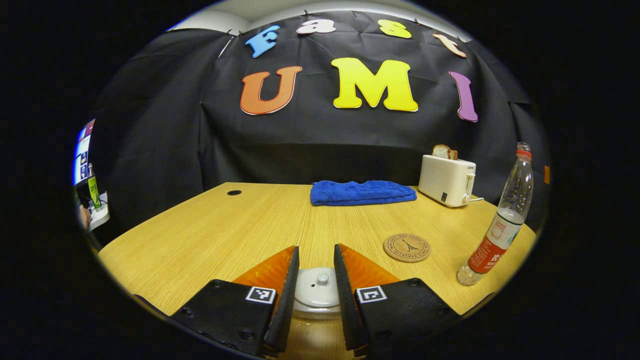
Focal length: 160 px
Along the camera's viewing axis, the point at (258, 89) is 56.9 centimeters out.
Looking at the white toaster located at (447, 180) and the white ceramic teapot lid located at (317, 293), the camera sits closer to the white ceramic teapot lid.
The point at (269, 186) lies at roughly 59.5 centimeters from the camera.
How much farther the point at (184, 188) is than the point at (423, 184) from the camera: 11.6 centimeters.
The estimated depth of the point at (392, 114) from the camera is 50.4 centimeters.
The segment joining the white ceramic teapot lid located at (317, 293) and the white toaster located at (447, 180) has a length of 46.3 centimeters.
